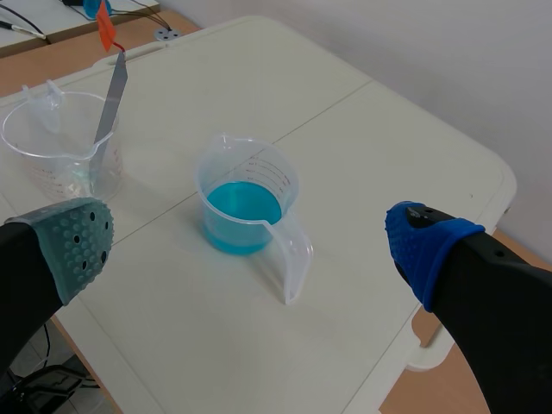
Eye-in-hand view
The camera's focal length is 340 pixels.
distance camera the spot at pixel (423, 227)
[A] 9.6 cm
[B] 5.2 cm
A
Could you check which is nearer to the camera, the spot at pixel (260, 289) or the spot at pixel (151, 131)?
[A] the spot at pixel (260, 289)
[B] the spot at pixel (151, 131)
A
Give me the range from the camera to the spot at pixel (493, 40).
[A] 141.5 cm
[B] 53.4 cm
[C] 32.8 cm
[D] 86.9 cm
B
